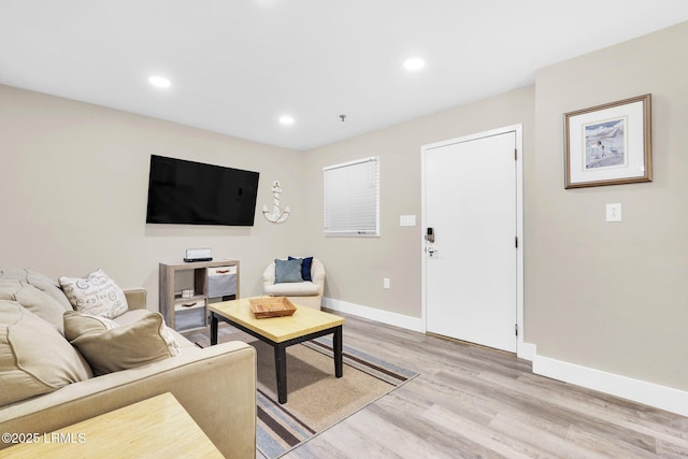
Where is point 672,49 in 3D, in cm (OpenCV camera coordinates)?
(207, -113, 194)

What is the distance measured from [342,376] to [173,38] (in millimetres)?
2672

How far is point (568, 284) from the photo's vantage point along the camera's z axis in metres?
2.31

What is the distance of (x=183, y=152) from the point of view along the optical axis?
3.73 meters

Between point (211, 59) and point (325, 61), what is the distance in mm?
858

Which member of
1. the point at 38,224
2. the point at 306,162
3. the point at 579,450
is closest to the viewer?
the point at 579,450

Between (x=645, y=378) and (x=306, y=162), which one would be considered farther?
(x=306, y=162)

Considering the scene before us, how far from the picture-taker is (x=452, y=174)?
3.21 metres

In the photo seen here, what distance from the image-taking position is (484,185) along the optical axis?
2.98m

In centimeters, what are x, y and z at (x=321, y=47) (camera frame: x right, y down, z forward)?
(-15, -128, 217)

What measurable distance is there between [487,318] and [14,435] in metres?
3.12

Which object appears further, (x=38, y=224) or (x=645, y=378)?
(x=38, y=224)

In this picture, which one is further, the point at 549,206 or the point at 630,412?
the point at 549,206

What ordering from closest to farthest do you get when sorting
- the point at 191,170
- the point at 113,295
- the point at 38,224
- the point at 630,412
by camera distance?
1. the point at 630,412
2. the point at 113,295
3. the point at 38,224
4. the point at 191,170

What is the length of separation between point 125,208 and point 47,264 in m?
0.83

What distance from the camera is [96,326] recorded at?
1228mm

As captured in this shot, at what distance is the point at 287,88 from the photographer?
2789 millimetres

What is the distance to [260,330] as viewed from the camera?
6.97 ft

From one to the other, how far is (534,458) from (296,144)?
13.9 ft

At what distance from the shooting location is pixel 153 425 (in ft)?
2.73

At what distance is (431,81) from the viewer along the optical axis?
8.66 feet

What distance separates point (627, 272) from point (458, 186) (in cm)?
149

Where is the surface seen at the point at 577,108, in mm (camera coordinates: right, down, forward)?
(1724, -896, 2279)
